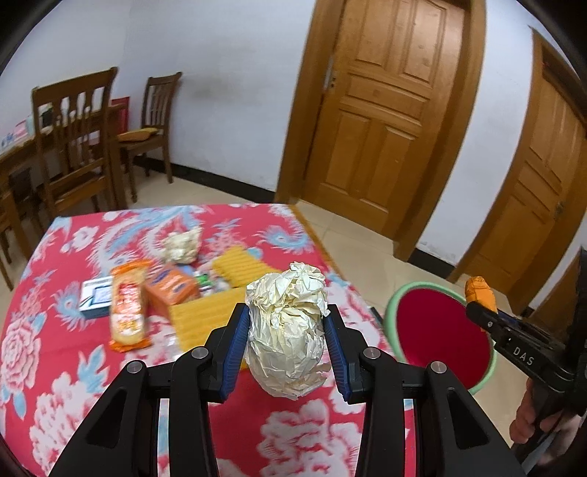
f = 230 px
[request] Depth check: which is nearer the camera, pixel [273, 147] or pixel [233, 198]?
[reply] pixel [273, 147]
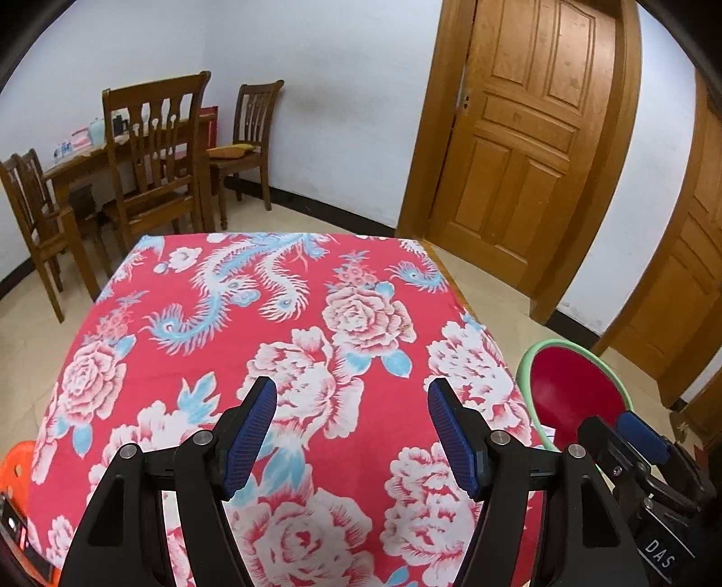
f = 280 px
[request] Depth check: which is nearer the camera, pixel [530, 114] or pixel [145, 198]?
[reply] pixel [145, 198]
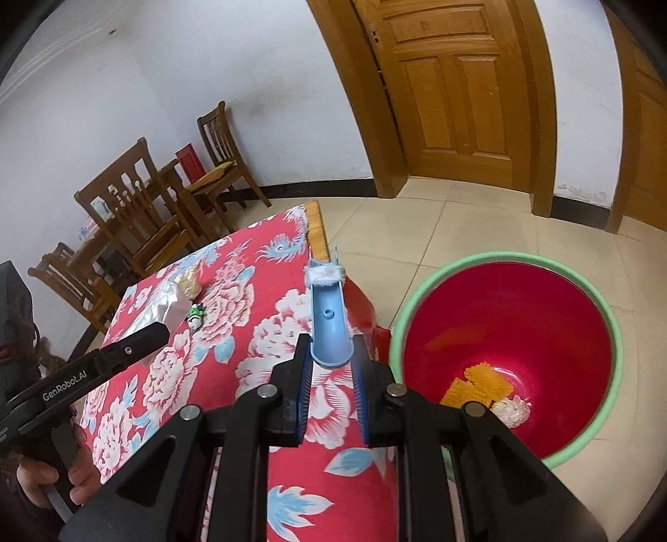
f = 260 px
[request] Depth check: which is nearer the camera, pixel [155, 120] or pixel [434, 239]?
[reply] pixel [434, 239]
